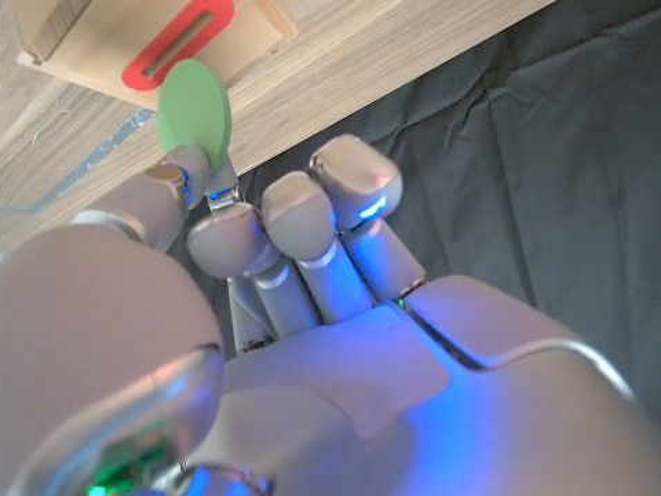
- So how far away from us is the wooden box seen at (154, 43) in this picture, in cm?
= 12.5
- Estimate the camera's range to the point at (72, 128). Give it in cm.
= 28.5
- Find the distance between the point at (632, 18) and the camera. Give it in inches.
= 15.6
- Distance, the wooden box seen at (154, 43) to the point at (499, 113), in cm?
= 44.5
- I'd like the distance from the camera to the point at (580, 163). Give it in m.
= 0.432
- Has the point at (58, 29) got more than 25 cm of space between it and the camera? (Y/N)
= N
